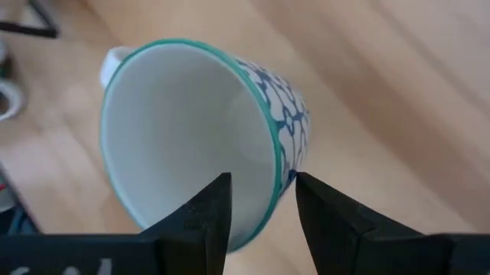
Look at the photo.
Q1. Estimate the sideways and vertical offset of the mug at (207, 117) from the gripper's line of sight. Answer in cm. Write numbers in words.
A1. Left: three centimetres / up: one centimetre.

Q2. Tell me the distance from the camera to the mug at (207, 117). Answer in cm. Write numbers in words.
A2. Sixteen centimetres.

